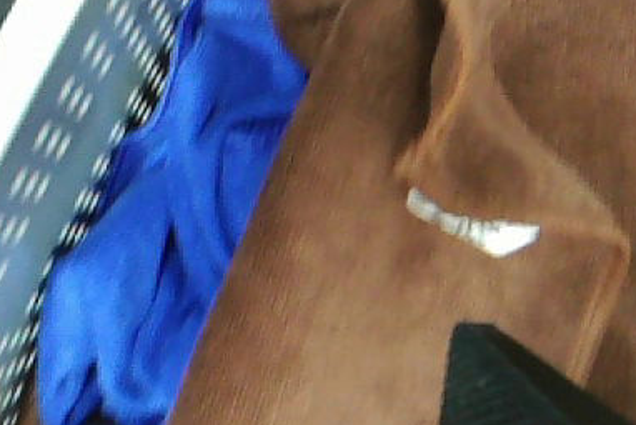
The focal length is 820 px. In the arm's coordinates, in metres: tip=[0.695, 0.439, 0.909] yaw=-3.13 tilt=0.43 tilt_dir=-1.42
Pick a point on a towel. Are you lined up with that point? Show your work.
Towel: pixel (403, 309)
Spot straight below the gripper: (227, 323)
Error right in the picture ≈ 0.043 m
Error up in the picture ≈ 0.004 m
Picture right, in the arm's axes = (cos(yaw), sin(yaw)) = (cos(-3.13), sin(-3.13)) = (-1.000, -0.012)
Picture up, in the arm's axes = (-sin(yaw), cos(yaw)) = (0.012, -1.000)
Move = error right * picture right + error up * picture up = 0.043 * (-1.000, -0.012) + 0.004 * (0.012, -1.000) = (-0.043, -0.005) m
Goal = tip + move = (0.695, 0.439) + (-0.043, -0.005) = (0.652, 0.434) m
Distance to move = sqrt((-0.043)^2 + (-0.005)^2) = 0.043 m
Lined up (within 0.02 m)? 0.043 >= 0.02, so no
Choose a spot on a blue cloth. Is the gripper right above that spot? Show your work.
Blue cloth: pixel (172, 225)
Spot straight below the gripper: (227, 323)
Error right in the picture ≈ -0.017 m
Error up in the picture ≈ 0.023 m
Picture right, in the arm's axes = (cos(yaw), sin(yaw)) = (cos(-3.13), sin(-3.13)) = (-1.000, -0.012)
Picture up, in the arm's axes = (-sin(yaw), cos(yaw)) = (0.012, -1.000)
Move = error right * picture right + error up * picture up = -0.017 * (-1.000, -0.012) + 0.023 * (0.012, -1.000) = (0.017, -0.023) m
Goal = tip + move = (0.695, 0.439) + (0.017, -0.023) = (0.712, 0.416) m
Distance to move = sqrt(0.017^2 + (-0.023)^2) = 0.029 m
Lined up (within 0.02 m)? 0.029 >= 0.02, so no
